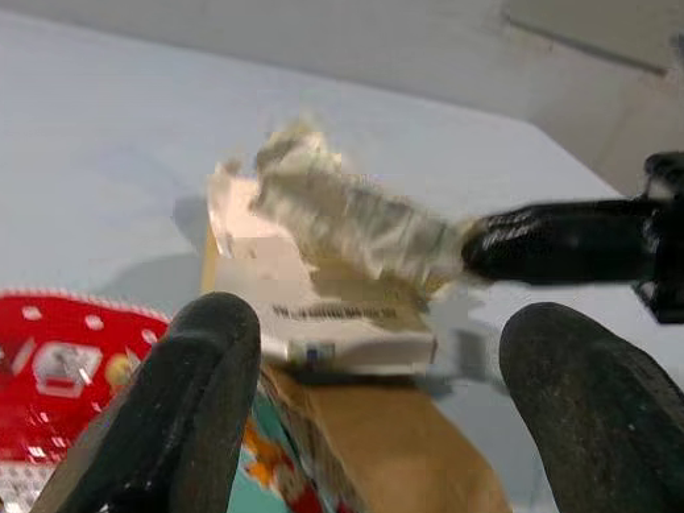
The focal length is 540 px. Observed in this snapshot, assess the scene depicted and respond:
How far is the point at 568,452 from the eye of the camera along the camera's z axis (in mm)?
78

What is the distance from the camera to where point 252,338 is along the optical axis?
3.85 inches

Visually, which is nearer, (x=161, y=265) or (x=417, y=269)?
(x=417, y=269)

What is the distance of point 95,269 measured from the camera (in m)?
0.252

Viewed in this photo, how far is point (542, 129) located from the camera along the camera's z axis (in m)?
0.875

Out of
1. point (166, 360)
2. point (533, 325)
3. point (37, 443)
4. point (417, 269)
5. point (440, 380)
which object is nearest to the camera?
point (166, 360)

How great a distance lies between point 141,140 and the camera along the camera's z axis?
1.268 ft

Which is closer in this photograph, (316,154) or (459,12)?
(316,154)

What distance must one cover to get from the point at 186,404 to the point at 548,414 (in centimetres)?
5.7

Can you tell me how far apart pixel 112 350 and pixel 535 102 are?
2.729ft

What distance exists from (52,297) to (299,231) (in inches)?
3.96

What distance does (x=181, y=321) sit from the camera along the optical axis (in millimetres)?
88

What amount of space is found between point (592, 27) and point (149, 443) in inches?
37.59

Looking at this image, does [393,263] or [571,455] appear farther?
[393,263]

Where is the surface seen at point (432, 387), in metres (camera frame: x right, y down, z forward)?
(0.042, 0.060, 0.244)

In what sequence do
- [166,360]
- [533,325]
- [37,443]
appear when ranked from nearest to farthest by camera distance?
[166,360] → [533,325] → [37,443]

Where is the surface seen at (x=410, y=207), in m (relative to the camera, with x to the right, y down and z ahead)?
(0.027, -0.019, 0.213)

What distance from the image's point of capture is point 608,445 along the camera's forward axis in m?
0.067

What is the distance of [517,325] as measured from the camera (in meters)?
0.101

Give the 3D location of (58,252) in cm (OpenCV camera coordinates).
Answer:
(-13.5, -0.2, 25.5)

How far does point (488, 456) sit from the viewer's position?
8.47 inches

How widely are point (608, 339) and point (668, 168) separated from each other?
16.0 centimetres

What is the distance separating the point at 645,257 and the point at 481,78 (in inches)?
28.19
